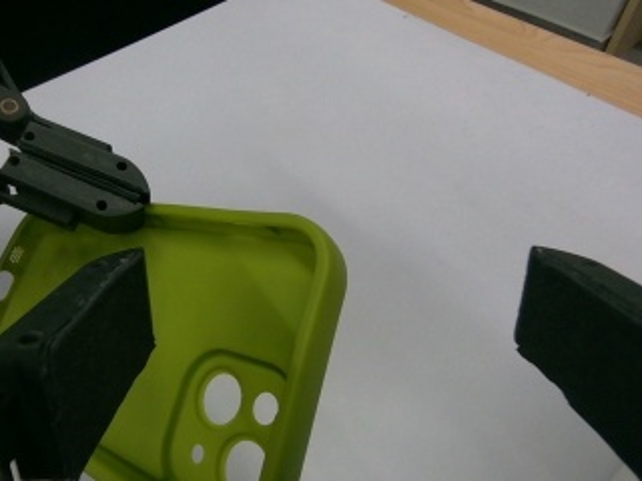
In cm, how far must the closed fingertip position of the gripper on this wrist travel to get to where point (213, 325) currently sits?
3.4

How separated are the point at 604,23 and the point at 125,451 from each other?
1.667 meters

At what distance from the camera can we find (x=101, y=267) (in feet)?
0.261

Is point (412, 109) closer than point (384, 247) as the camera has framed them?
No

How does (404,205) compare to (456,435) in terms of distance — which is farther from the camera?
(404,205)

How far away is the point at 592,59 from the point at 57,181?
19.63 inches

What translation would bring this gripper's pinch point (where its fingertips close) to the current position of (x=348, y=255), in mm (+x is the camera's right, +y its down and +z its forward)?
(17, 4, 190)

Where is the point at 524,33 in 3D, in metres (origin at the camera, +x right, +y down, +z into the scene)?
(0.218, -0.223, 0.480)

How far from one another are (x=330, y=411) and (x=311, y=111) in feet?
0.874

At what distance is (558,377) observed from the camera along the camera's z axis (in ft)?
0.283

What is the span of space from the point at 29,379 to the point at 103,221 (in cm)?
7.8

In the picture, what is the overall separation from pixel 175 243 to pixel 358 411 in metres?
0.158

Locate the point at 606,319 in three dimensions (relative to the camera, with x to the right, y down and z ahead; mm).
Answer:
(47, 13, 74)

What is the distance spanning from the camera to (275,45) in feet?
1.554

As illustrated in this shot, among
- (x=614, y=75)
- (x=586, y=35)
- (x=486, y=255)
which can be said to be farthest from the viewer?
(x=586, y=35)

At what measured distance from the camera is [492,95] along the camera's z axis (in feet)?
1.288

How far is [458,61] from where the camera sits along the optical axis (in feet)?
1.399

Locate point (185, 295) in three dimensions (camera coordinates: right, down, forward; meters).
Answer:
(-0.039, 0.016, 0.122)

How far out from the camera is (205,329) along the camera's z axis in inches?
4.51

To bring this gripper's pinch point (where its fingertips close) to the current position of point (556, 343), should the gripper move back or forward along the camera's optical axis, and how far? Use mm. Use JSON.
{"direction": "back", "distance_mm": 27}

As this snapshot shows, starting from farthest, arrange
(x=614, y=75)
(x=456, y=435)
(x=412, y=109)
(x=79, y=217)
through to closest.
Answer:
(x=614, y=75)
(x=412, y=109)
(x=456, y=435)
(x=79, y=217)

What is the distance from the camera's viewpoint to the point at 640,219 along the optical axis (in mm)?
303

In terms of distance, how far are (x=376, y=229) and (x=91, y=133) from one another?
0.292 metres

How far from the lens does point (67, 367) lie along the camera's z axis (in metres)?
0.062

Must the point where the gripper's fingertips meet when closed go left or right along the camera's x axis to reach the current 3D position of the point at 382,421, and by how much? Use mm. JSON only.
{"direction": "right", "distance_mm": 31}

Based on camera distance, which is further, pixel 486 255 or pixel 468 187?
pixel 468 187

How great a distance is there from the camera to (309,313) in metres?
0.094
